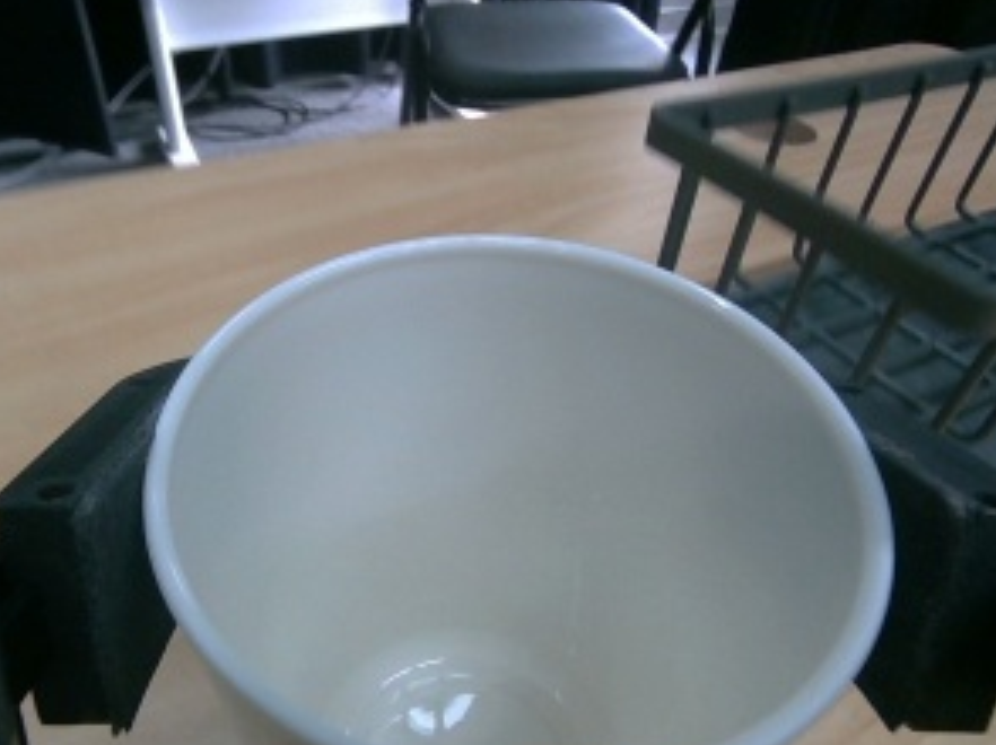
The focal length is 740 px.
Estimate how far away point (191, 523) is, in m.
0.071
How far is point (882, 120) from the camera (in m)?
0.453
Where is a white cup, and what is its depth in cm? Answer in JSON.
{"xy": [520, 529], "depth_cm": 11.3}
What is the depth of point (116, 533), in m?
0.073
